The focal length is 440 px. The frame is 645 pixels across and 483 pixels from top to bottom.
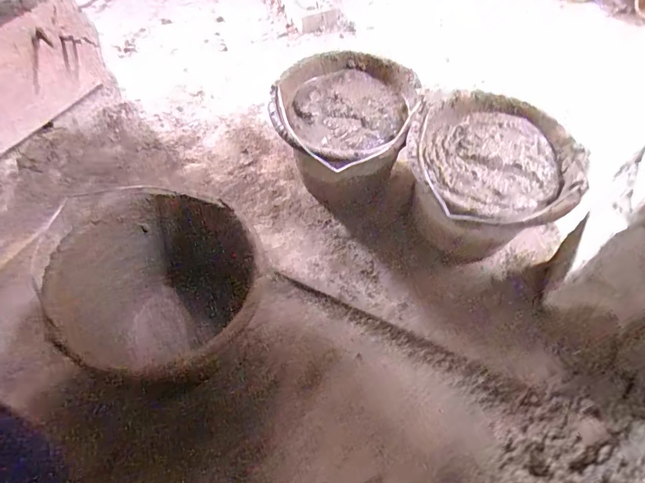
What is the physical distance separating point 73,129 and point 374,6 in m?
0.682

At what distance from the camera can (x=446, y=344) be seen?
0.613 metres

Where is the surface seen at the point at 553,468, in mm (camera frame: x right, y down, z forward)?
(270, 265, 513)

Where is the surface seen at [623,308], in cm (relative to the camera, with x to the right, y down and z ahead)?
(34.5, 7.7, 50.4)

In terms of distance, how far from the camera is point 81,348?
588 millimetres

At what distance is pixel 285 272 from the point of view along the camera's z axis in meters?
0.667

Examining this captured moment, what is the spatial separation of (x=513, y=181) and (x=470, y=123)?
0.117m

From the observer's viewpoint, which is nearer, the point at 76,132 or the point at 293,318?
the point at 293,318

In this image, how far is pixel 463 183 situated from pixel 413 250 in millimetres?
136

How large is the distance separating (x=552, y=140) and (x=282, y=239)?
42.3cm

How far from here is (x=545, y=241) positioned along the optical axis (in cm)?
68.7

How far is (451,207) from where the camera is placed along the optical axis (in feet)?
1.720

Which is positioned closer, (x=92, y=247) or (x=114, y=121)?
(x=92, y=247)

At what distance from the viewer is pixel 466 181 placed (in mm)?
595

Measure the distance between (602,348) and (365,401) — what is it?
30.9 cm

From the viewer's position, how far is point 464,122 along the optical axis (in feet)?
2.139

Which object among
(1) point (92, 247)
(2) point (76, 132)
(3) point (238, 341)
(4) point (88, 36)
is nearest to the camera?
(1) point (92, 247)

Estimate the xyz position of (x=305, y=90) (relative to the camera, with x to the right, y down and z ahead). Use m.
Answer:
(-0.028, -0.243, 0.707)

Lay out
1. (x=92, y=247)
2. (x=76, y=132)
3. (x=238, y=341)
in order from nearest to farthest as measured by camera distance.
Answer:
(x=92, y=247)
(x=238, y=341)
(x=76, y=132)

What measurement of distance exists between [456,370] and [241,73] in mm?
719

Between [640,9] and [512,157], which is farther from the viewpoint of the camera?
[640,9]

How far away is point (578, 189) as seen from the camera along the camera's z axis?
546 mm

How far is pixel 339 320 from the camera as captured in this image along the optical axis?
635mm
